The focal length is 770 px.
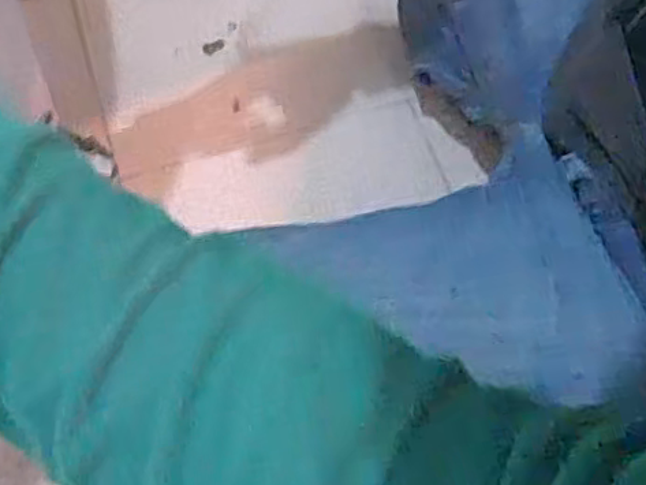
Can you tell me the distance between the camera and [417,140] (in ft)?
2.507

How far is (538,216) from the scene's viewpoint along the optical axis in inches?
17.76

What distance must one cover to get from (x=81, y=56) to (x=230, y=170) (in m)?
0.254

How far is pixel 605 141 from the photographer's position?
42.8cm

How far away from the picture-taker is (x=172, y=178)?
0.731m

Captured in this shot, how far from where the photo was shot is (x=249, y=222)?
734mm

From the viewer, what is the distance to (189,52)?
788mm

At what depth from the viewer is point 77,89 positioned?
0.852 m

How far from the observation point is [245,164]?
2.449ft

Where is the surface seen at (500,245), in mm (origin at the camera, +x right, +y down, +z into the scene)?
(96, -2, 440)

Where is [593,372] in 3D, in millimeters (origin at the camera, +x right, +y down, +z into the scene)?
(122, 55, 380)

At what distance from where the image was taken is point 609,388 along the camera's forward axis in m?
0.373

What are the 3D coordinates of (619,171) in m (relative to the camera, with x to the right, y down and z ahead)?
(0.155, -0.041, 0.422)

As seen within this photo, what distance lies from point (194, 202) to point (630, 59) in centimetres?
43.3

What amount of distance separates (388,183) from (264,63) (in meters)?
0.182
